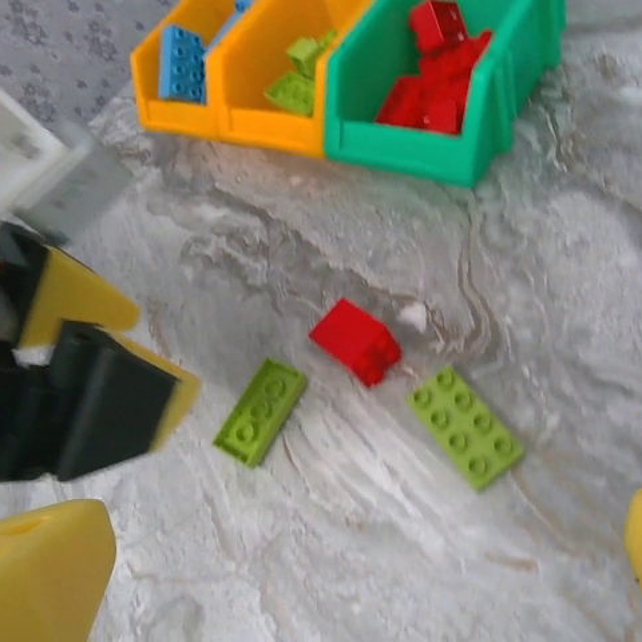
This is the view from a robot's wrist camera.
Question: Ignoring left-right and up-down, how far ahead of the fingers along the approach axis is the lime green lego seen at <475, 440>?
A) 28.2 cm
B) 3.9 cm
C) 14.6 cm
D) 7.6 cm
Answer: C

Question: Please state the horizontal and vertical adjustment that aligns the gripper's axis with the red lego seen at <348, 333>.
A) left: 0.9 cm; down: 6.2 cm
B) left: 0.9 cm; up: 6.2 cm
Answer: A

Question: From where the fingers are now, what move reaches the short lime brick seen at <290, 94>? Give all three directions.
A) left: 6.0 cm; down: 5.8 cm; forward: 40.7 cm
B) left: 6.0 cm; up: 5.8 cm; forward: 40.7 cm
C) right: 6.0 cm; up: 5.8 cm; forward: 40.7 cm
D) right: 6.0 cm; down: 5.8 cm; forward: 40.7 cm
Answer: B

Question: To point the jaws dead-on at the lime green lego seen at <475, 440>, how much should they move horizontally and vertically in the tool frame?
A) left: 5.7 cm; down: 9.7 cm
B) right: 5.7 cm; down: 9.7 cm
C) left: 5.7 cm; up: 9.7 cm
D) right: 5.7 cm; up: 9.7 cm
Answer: B

